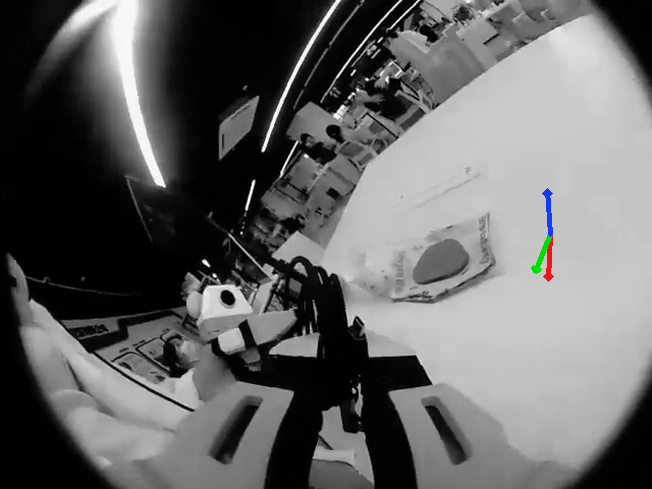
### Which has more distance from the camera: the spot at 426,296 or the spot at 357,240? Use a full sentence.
Of the spot at 357,240 and the spot at 426,296, the one sitting further away is the spot at 357,240.

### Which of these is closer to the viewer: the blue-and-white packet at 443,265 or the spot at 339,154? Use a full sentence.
Between the blue-and-white packet at 443,265 and the spot at 339,154, the one more in the foreground is the blue-and-white packet at 443,265.

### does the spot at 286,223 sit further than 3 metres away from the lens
yes

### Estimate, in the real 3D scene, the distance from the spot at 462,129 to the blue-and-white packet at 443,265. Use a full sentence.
A straight line from the spot at 462,129 to the blue-and-white packet at 443,265 would be 0.446 metres long.

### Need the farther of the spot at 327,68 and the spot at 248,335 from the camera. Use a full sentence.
Between the spot at 327,68 and the spot at 248,335, the object deeper in the scene is the spot at 327,68.

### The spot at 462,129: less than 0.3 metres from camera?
no

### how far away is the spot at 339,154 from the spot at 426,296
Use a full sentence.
Taking depth into account, the spot at 426,296 and the spot at 339,154 are 3.668 metres apart.

